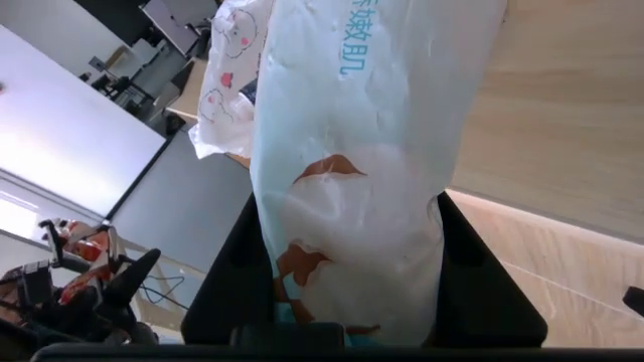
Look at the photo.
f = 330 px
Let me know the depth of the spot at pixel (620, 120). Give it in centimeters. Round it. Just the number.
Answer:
23
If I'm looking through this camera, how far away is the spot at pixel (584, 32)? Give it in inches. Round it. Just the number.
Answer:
11
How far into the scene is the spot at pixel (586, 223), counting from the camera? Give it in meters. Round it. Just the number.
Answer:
0.21
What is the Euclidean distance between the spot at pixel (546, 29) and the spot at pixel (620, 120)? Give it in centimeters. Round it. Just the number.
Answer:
13
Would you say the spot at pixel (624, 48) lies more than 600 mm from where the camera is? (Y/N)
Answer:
N.
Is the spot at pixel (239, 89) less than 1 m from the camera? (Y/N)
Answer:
Y.
